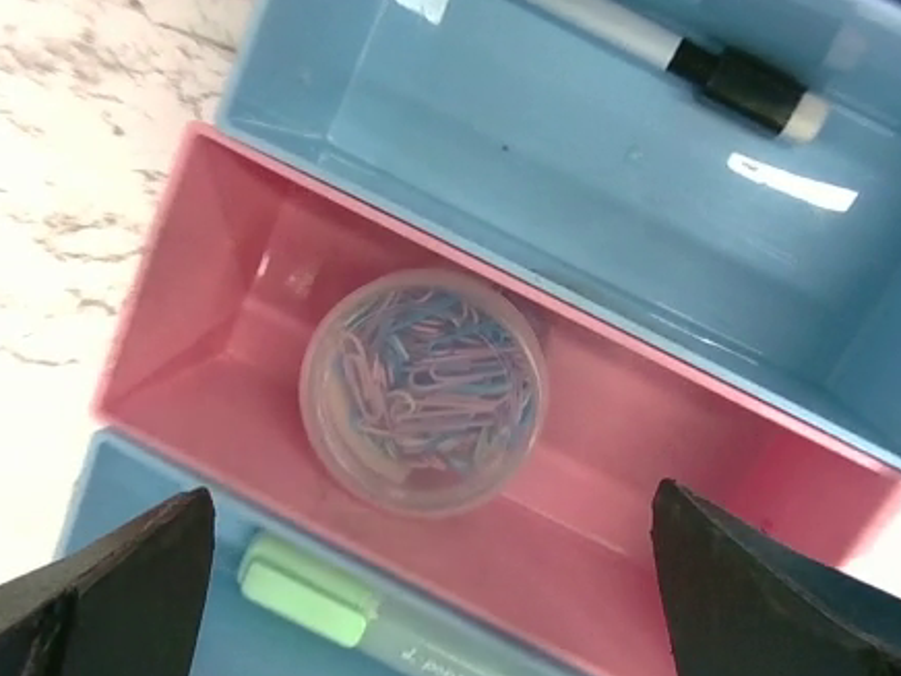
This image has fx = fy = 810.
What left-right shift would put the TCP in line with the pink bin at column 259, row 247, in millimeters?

left by 51

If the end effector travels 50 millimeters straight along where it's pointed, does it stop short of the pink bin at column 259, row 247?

Yes

